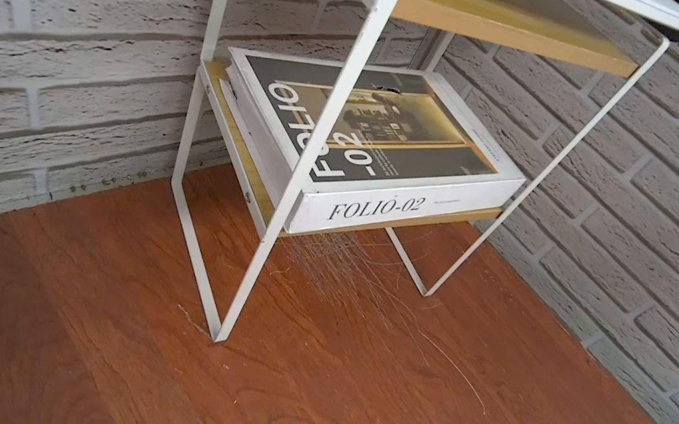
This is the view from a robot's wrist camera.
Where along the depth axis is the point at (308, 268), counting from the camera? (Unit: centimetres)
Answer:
About 53.2 cm
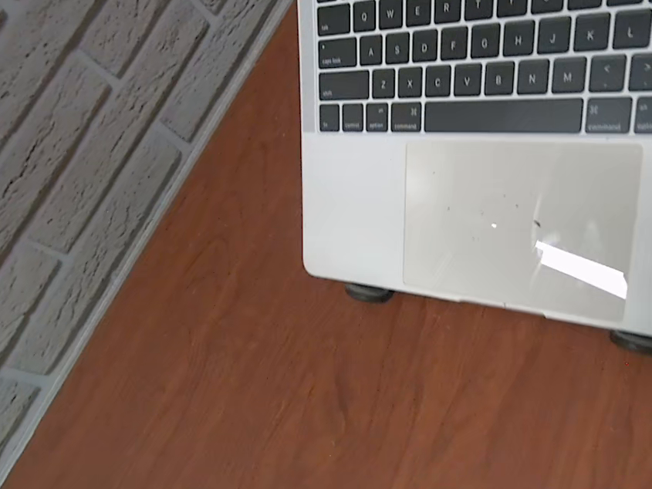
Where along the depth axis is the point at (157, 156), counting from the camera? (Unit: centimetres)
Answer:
About 61.9 cm
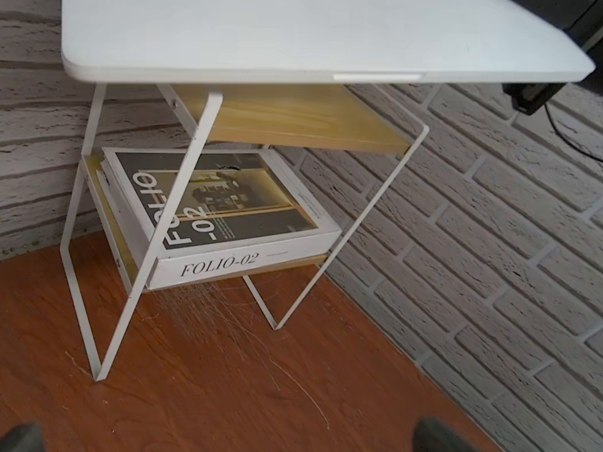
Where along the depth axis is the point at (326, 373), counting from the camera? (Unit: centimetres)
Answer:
About 64.3 cm
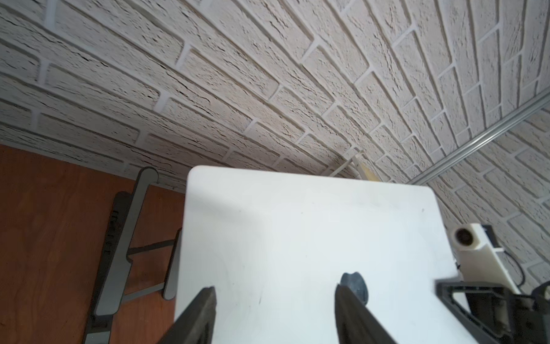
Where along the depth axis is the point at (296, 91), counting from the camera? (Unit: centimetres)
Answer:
About 44.8 cm
